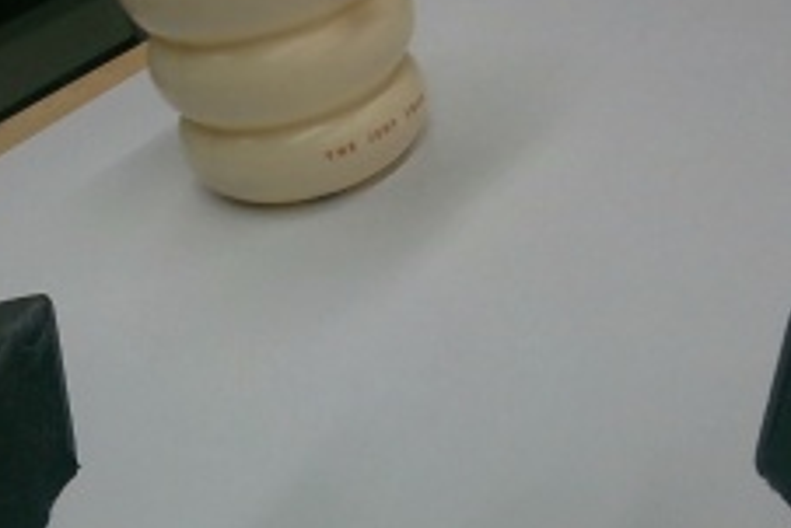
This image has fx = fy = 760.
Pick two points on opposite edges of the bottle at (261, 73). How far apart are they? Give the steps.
Real size: about 9.9 cm
Edge pixels: (152, 73), (418, 73)
Apparent size = 418 - 152 = 266 px
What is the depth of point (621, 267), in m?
0.235
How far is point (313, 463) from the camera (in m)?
0.203
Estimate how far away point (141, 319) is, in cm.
26.6
